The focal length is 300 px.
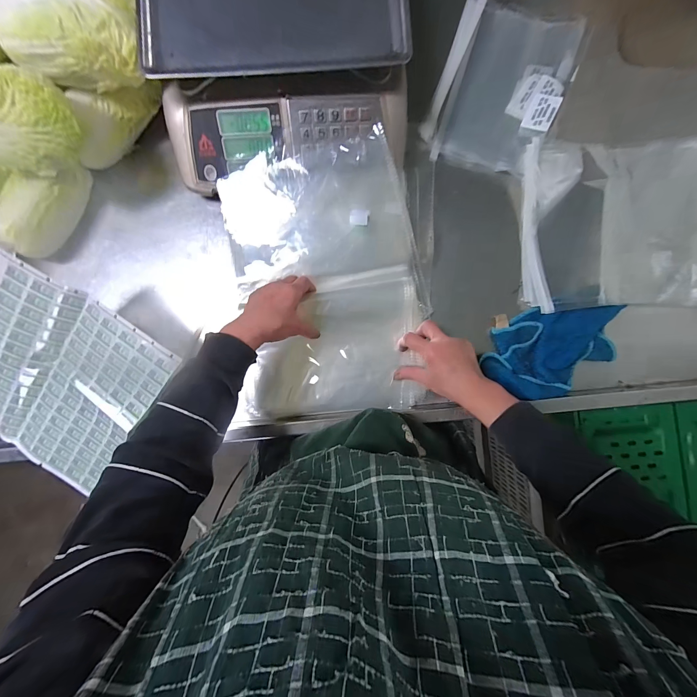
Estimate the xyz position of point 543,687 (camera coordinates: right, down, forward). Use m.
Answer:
(0.087, 0.151, 0.132)

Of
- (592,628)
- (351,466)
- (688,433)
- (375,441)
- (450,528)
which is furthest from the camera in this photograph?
(688,433)

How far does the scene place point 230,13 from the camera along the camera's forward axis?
38.0cm

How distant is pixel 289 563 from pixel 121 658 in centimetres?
9.3

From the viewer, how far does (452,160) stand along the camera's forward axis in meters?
0.482

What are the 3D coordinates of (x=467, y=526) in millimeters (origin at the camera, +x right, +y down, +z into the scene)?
(78, 117, 194)

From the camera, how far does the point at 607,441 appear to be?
0.611 metres

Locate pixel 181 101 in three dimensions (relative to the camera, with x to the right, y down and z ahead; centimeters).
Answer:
(-23.1, -34.1, 40.9)

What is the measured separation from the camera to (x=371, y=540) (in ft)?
0.677

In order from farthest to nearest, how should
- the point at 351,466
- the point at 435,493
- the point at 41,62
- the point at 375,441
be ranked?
1. the point at 41,62
2. the point at 375,441
3. the point at 351,466
4. the point at 435,493

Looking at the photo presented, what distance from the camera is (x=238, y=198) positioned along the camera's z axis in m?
0.441

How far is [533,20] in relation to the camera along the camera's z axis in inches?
19.04

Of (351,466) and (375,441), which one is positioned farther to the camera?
(375,441)

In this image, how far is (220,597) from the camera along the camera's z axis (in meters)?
0.167

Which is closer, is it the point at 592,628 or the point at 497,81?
the point at 592,628

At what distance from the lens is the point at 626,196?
0.481m

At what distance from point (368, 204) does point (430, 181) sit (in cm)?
10.0

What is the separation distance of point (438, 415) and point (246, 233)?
1.309 ft

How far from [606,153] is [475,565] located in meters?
0.639

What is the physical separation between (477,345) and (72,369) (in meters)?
0.595

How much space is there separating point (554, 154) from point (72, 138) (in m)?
0.673

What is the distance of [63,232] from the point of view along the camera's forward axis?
1.525ft

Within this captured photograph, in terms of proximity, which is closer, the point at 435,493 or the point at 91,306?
the point at 435,493
